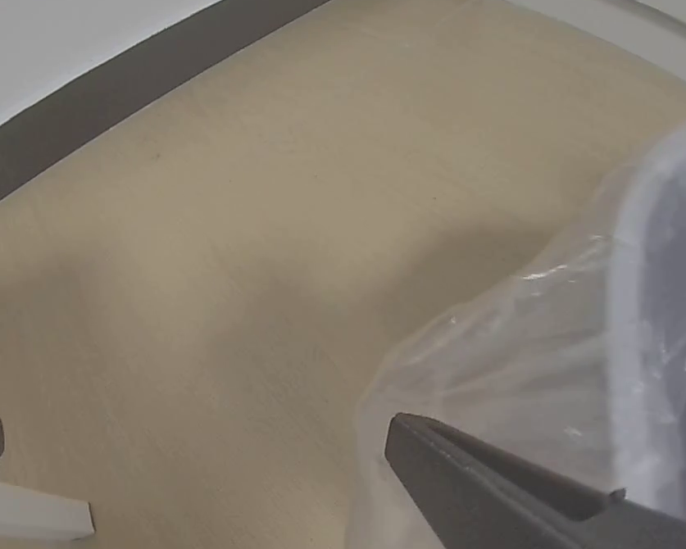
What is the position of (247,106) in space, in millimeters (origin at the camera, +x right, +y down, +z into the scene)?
(-117, -220, 523)

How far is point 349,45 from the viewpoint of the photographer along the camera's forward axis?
604 mm

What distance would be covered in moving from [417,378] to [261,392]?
12.2 cm

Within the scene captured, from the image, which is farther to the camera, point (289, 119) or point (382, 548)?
point (289, 119)

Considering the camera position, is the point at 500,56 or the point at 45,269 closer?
the point at 45,269

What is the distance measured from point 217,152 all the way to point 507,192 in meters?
0.33

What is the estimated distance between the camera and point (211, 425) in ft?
1.04

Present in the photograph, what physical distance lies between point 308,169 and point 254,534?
1.159 ft

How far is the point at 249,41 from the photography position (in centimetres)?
60.3

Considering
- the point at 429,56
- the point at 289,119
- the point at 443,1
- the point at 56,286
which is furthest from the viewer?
the point at 443,1

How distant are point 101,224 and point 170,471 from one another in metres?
0.28

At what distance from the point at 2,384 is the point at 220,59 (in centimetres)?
54.0

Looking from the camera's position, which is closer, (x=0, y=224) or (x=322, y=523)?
(x=322, y=523)

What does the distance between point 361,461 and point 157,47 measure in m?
0.54

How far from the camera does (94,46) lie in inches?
16.38

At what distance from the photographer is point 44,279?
37.3cm

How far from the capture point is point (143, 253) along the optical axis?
0.40 metres

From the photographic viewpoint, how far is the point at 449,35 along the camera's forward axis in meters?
0.62

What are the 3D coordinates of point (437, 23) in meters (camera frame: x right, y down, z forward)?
(0.176, -0.393, 0.641)

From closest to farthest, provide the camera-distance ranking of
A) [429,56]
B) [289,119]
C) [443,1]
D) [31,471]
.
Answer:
[31,471]
[289,119]
[429,56]
[443,1]

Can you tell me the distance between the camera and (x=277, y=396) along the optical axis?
33.3cm

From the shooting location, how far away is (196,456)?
303mm

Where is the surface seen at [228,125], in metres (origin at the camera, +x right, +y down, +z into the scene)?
(-0.138, -0.188, 0.503)
